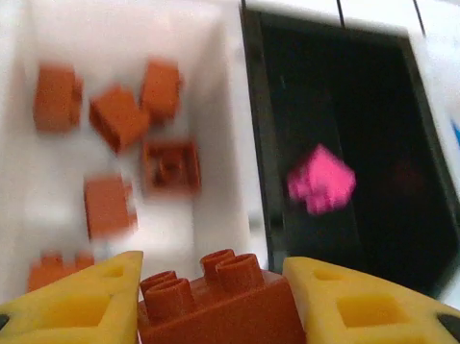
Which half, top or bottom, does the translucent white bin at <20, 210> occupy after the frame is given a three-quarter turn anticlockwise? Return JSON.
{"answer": "top"}
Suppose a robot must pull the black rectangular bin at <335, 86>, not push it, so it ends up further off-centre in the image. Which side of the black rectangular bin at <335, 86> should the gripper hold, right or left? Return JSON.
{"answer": "right"}
